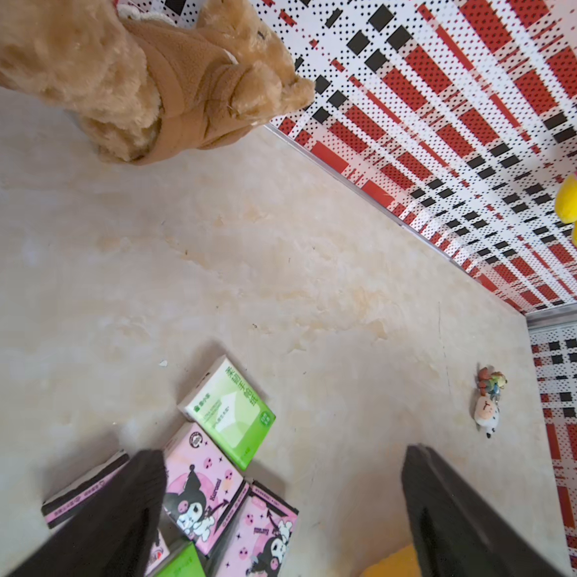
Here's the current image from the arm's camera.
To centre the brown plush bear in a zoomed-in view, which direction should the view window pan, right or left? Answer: left
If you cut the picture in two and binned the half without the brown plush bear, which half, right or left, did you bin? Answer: right
